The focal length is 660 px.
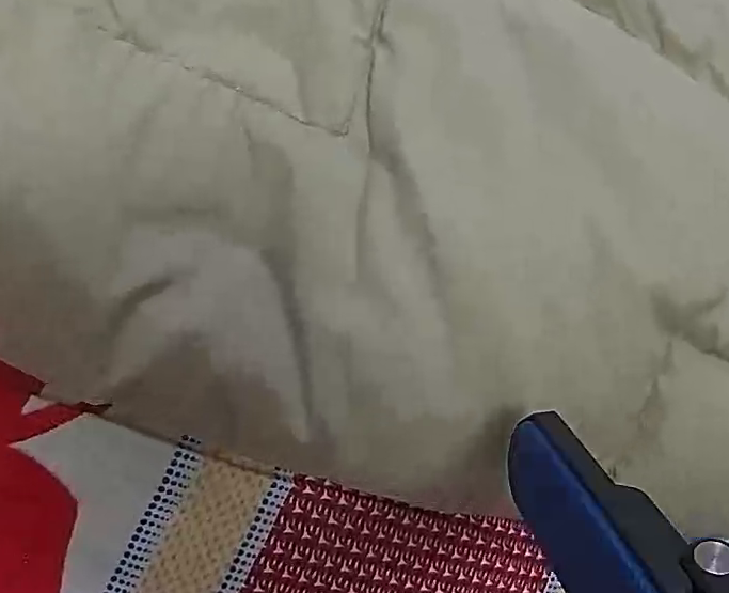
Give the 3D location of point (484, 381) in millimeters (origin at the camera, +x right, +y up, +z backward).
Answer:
(22, -16, -120)

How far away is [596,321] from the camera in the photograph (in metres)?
0.13

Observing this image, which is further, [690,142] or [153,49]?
[690,142]

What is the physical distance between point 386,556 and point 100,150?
125 millimetres

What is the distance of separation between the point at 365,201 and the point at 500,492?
0.217ft

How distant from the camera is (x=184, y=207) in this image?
0.368 ft

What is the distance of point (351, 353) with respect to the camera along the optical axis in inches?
4.56

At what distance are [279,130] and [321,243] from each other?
0.02 meters

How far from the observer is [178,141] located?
11.6 cm

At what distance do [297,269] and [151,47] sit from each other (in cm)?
5.3

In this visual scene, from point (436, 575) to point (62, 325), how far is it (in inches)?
4.78

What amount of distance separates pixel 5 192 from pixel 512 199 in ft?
0.31

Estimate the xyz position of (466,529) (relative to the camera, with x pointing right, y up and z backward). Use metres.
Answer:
(0.031, -0.066, -0.178)

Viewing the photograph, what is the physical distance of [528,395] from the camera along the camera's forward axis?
4.84 inches

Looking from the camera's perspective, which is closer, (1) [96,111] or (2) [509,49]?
(1) [96,111]

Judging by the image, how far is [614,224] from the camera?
0.429ft

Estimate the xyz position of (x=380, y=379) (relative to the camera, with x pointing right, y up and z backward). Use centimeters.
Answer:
(0.3, -1.5, -11.7)

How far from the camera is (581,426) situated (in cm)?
12.7

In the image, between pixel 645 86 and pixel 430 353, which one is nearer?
pixel 430 353

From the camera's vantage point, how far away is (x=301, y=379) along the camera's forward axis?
0.381 feet

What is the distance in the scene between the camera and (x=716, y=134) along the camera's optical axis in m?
0.14
